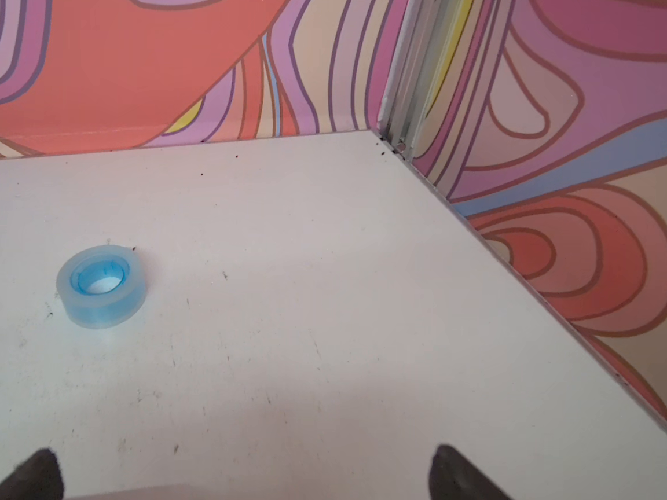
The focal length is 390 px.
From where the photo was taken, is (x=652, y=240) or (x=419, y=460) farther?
(x=652, y=240)

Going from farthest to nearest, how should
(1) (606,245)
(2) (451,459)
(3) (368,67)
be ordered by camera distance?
1. (3) (368,67)
2. (1) (606,245)
3. (2) (451,459)

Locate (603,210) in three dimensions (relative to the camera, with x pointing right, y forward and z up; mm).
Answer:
(186, 326, 26)

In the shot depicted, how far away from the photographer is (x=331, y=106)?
46.5 cm

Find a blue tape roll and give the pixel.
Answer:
[102, 286]

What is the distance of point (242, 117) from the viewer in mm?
427

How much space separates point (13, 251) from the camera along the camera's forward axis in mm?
236

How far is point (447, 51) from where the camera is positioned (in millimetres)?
456

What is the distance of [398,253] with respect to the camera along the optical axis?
317 mm

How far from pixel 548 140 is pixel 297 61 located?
0.796ft

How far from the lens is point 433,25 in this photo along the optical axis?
1.466 ft

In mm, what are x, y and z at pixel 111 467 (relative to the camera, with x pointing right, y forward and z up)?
(-101, 161, -93)

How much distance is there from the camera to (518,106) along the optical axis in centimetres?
38.2

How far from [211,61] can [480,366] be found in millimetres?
346

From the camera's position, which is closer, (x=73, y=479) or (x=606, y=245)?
(x=73, y=479)

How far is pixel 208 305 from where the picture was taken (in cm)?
24.0

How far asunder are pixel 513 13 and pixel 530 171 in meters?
0.129

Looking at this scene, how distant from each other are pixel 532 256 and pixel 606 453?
0.577 ft
